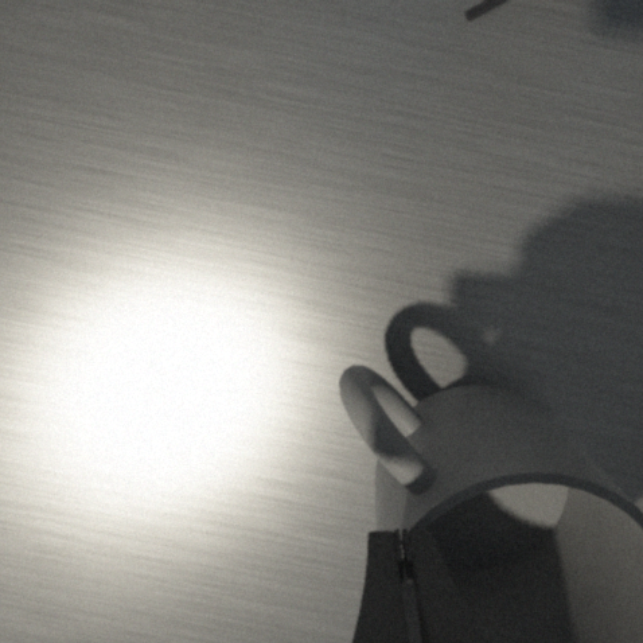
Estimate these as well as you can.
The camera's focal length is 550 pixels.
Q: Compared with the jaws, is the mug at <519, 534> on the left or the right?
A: right
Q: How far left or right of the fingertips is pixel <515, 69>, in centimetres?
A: 4.7 centimetres right
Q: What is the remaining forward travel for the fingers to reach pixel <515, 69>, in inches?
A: around 3.2 inches
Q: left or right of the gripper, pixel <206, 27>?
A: left
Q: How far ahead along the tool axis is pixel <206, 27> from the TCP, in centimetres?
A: around 8.3 centimetres
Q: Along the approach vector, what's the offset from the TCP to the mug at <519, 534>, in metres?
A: around 0.079 metres
